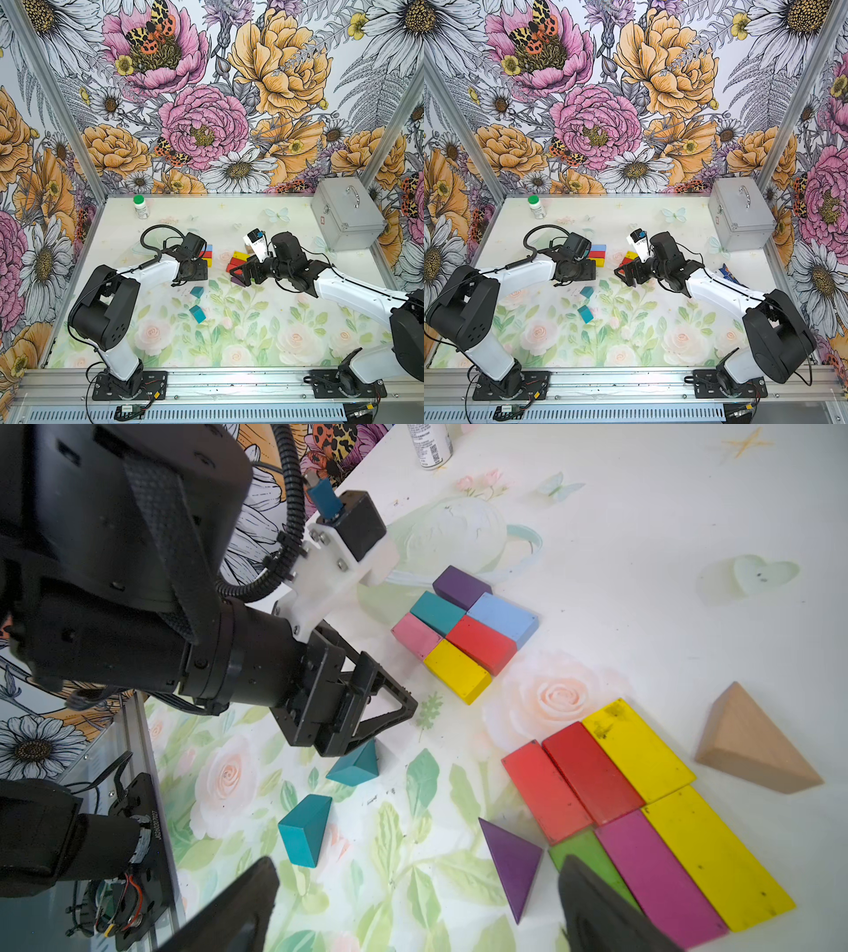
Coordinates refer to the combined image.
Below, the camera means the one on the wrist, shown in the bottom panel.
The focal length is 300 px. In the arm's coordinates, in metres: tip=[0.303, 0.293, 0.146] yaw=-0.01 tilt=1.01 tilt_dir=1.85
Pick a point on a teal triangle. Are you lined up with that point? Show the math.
Teal triangle: pixel (354, 764)
Going straight down, the gripper lands at: (497, 868)
Error right in the picture ≈ -0.105 m
Error up in the picture ≈ 0.071 m
Picture right, in the arm's axes = (cos(yaw), sin(yaw)) = (cos(-0.01), sin(-0.01)) = (1.000, -0.010)
Picture up, in the arm's axes = (-sin(yaw), cos(yaw)) = (0.010, 1.000)
Move = error right * picture right + error up * picture up = -0.105 * (1.000, -0.010) + 0.071 * (0.010, 1.000) = (-0.104, 0.072) m
Goal = tip + move = (0.303, 0.293) + (-0.104, 0.072) = (0.199, 0.365) m
Length of the move = sqrt((-0.104)^2 + 0.072^2) = 0.126 m
Lined up (within 0.02 m)? 0.126 >= 0.02, so no
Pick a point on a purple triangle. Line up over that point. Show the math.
Purple triangle: pixel (512, 859)
Going straight down, the gripper lands at: (497, 868)
Error right in the picture ≈ 0.015 m
Error up in the picture ≈ 0.004 m
Picture right, in the arm's axes = (cos(yaw), sin(yaw)) = (cos(-0.01), sin(-0.01)) = (1.000, -0.010)
Picture up, in the arm's axes = (-sin(yaw), cos(yaw)) = (0.010, 1.000)
Move = error right * picture right + error up * picture up = 0.015 * (1.000, -0.010) + 0.004 * (0.010, 1.000) = (0.015, 0.004) m
Goal = tip + move = (0.303, 0.293) + (0.015, 0.004) = (0.318, 0.297) m
Length of the move = sqrt(0.015^2 + 0.004^2) = 0.016 m
Lined up already (within 0.02 m)? 0.016 < 0.02, so yes
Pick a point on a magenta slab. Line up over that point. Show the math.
Magenta slab: pixel (656, 877)
Going straight down, the gripper lands at: (497, 868)
Error right in the picture ≈ 0.088 m
Error up in the picture ≈ -0.003 m
Picture right, in the arm's axes = (cos(yaw), sin(yaw)) = (cos(-0.01), sin(-0.01)) = (1.000, -0.010)
Picture up, in the arm's axes = (-sin(yaw), cos(yaw)) = (0.010, 1.000)
Move = error right * picture right + error up * picture up = 0.088 * (1.000, -0.010) + (-0.003) * (0.010, 1.000) = (0.088, -0.004) m
Goal = tip + move = (0.303, 0.293) + (0.088, -0.004) = (0.391, 0.289) m
Length of the move = sqrt(0.088^2 + (-0.004)^2) = 0.088 m
Lined up already (within 0.02 m)? 0.088 >= 0.02, so no
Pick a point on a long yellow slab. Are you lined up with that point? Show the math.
Long yellow slab: pixel (717, 853)
Going straight down, the gripper lands at: (497, 868)
Error right in the picture ≈ 0.117 m
Error up in the picture ≈ 0.007 m
Picture right, in the arm's axes = (cos(yaw), sin(yaw)) = (cos(-0.01), sin(-0.01)) = (1.000, -0.010)
Picture up, in the arm's axes = (-sin(yaw), cos(yaw)) = (0.010, 1.000)
Move = error right * picture right + error up * picture up = 0.117 * (1.000, -0.010) + 0.007 * (0.010, 1.000) = (0.117, 0.006) m
Goal = tip + move = (0.303, 0.293) + (0.117, 0.006) = (0.420, 0.299) m
Length of the move = sqrt(0.117^2 + 0.006^2) = 0.117 m
Lined up (within 0.02 m)? 0.117 >= 0.02, so no
